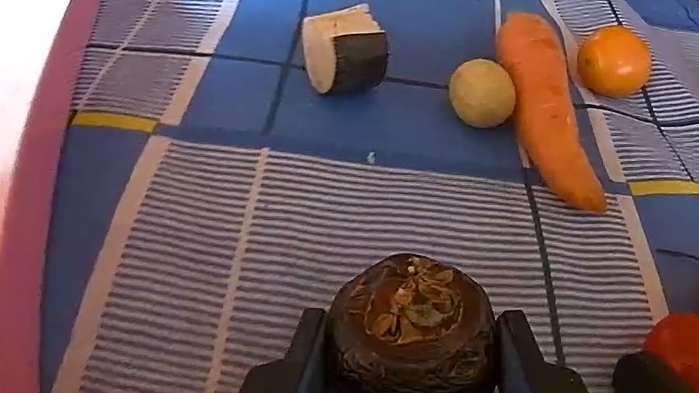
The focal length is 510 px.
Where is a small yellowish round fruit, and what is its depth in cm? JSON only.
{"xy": [482, 93], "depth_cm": 18.6}
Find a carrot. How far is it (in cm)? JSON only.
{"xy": [532, 55], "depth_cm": 19.9}
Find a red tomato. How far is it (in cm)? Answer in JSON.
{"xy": [693, 346], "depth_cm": 12.0}
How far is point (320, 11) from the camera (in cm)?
22.8
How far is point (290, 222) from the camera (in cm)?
15.1
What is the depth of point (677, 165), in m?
0.205
